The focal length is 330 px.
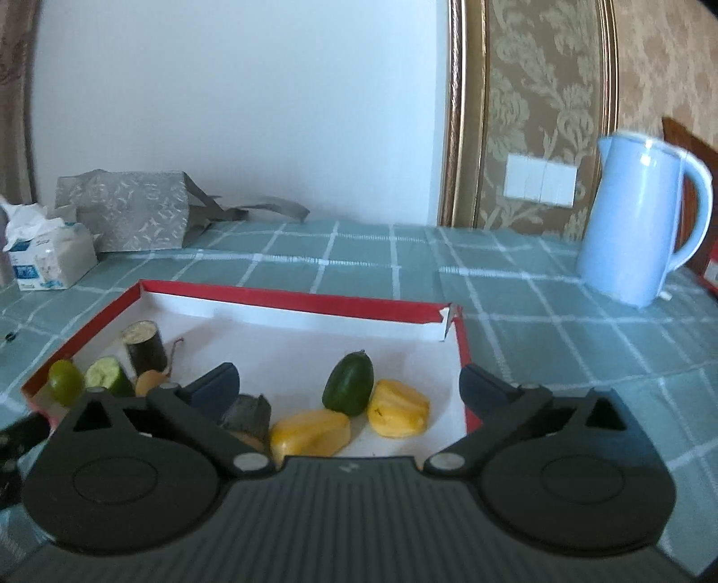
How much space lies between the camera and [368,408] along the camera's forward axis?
20.0 centimetres

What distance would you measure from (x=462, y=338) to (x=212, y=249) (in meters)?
0.379

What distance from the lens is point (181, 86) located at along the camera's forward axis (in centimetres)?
62.0

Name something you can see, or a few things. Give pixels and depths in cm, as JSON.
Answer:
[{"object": "box", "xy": [287, 295], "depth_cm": 29.7}]

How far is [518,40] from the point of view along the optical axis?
464 millimetres

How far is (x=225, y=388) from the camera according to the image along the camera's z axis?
109 mm

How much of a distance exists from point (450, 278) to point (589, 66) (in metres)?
0.611

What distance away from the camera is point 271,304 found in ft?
0.984

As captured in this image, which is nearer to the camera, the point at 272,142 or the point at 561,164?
the point at 561,164

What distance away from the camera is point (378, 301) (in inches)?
11.23

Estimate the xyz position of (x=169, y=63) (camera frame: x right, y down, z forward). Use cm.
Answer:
(-43.2, -53.5, 58.9)

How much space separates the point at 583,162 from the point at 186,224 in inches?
30.65

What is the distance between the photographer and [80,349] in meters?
0.224

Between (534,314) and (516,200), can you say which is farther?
(516,200)

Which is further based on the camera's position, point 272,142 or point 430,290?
point 272,142

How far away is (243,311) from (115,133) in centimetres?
76.8

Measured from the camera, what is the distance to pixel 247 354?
0.871 feet

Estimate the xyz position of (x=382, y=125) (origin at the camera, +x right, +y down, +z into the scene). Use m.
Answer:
(0.072, -0.339, 0.656)
